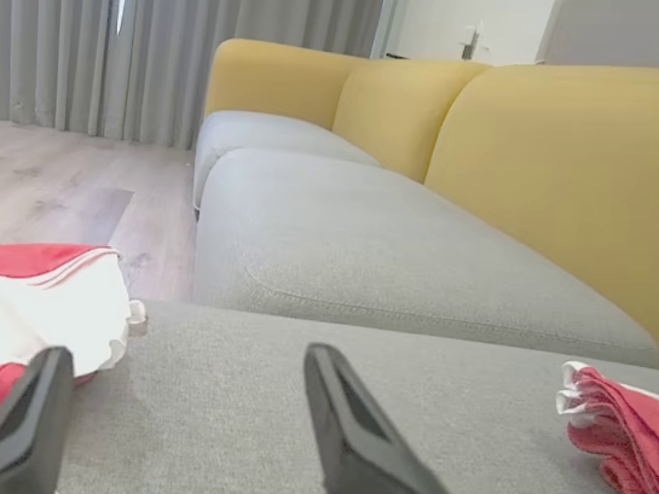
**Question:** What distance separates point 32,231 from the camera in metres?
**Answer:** About 1.640 m.

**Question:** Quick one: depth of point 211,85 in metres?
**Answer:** About 2.906 m.

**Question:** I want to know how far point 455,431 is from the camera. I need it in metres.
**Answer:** About 0.364 m.

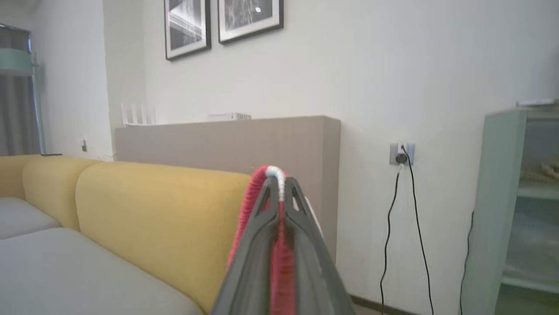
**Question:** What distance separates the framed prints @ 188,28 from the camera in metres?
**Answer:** About 1.290 m.

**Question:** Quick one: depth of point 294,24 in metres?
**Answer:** About 1.040 m.

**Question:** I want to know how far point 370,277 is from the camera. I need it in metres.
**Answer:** About 1.001 m.

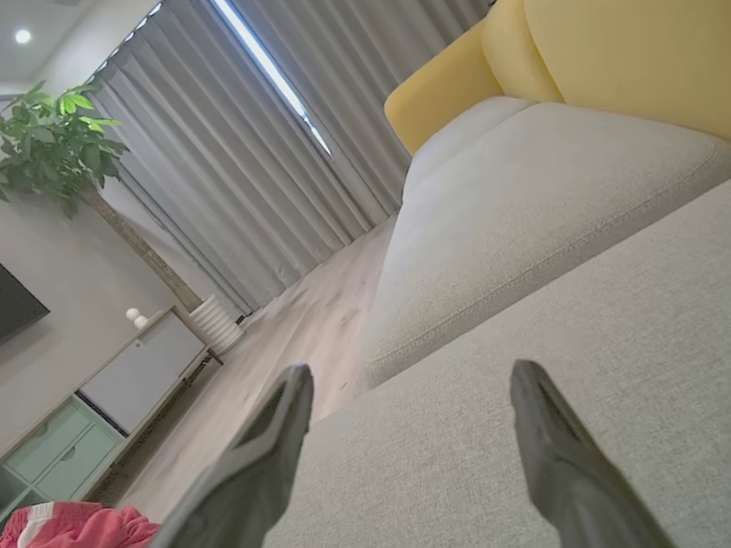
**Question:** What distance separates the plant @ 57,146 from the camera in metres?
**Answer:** About 3.098 m.

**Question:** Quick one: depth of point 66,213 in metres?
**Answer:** About 3.394 m.

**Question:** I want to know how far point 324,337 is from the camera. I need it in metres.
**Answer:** About 2.226 m.

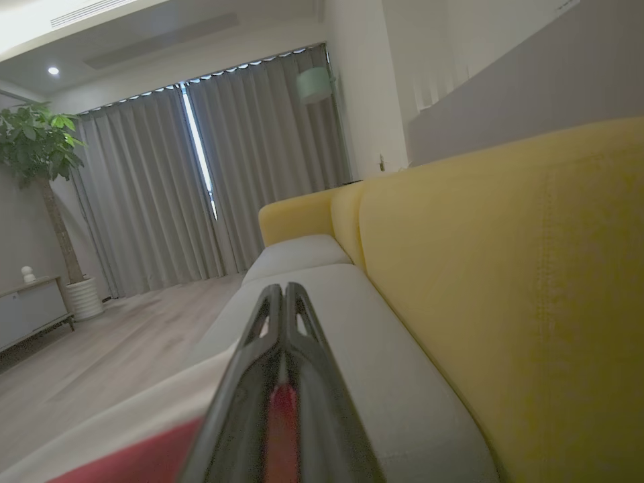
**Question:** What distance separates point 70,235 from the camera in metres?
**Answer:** About 3.076 m.

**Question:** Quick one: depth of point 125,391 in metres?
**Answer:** About 1.335 m.

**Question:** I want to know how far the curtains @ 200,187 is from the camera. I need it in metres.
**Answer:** About 3.473 m.

